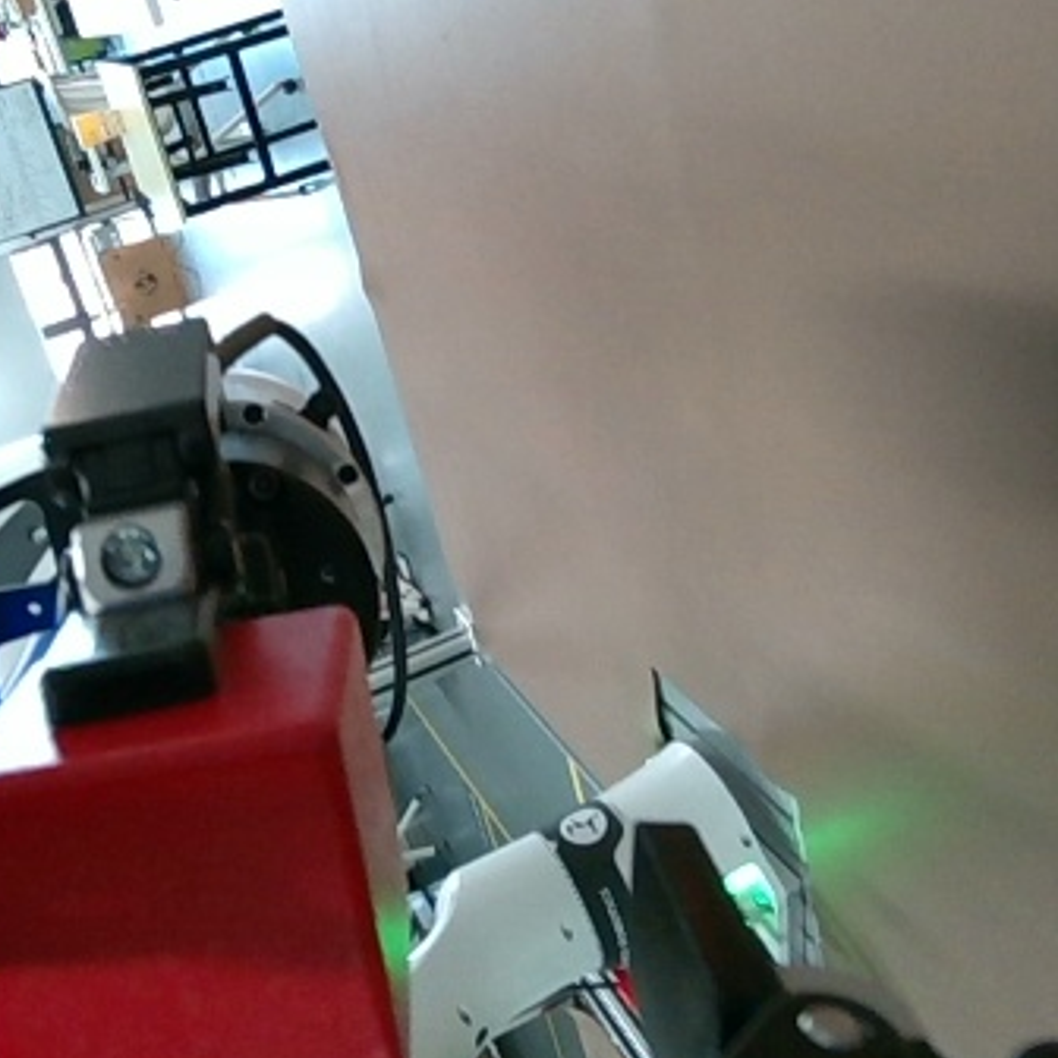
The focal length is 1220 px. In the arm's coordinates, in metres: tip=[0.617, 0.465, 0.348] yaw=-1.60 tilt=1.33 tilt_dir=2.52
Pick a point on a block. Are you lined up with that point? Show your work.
Block: pixel (171, 889)
Where the gripper would land if lowered vertically: (286, 848)
Offset right in the picture ≈ -0.002 m
Offset up in the picture ≈ 0.001 m
Picture right, in the arm's axes = (cos(yaw), sin(yaw)) = (cos(-1.60), sin(-1.60)) = (-0.029, -1.000)
Picture up, in the arm's axes = (-sin(yaw), cos(yaw)) = (1.000, -0.029)
Move = offset right * picture right + offset up * picture up = -0.002 * (-0.029, -1.000) + 0.001 * (1.000, -0.029) = (0.001, 0.002) m
Goal = tip + move = (0.617, 0.465) + (0.001, 0.002) = (0.618, 0.467) m
Distance to move = sqrt(0.001^2 + 0.002^2) = 0.002 m
Lined up (within 0.02 m)? 0.002 < 0.02, so yes
